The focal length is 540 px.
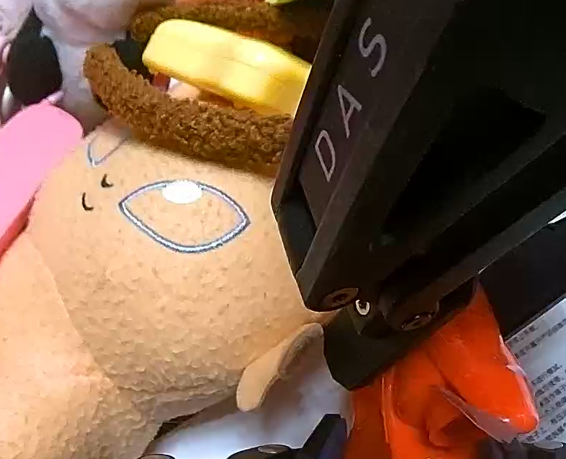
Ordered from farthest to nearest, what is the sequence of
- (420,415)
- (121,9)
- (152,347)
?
(121,9) → (152,347) → (420,415)

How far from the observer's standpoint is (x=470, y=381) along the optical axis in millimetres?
99

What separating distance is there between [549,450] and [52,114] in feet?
0.599

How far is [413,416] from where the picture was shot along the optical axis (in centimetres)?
10.8

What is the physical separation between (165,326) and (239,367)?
0.021 m

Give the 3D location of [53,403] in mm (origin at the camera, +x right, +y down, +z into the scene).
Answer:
(-58, 40, 119)

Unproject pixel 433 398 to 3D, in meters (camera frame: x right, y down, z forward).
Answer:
(0.031, 0.035, 0.105)

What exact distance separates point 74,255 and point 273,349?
0.198ft

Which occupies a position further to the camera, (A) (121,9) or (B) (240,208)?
(A) (121,9)

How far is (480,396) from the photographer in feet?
0.320

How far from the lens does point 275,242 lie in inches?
5.03

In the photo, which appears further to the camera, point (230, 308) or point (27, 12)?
point (27, 12)

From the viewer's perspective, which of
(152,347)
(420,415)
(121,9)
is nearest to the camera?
(420,415)

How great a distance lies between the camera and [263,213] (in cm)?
13.1

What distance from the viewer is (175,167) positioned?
144 millimetres

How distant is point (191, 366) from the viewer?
0.417ft

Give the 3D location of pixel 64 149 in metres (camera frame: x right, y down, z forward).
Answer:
(-0.075, -0.028, 0.171)

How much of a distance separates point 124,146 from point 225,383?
0.077 meters

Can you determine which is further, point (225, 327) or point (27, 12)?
point (27, 12)

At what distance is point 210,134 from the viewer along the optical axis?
14.3 centimetres

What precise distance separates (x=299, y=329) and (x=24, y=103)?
16.6cm

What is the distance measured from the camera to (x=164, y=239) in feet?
0.430

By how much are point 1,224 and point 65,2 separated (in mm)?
104
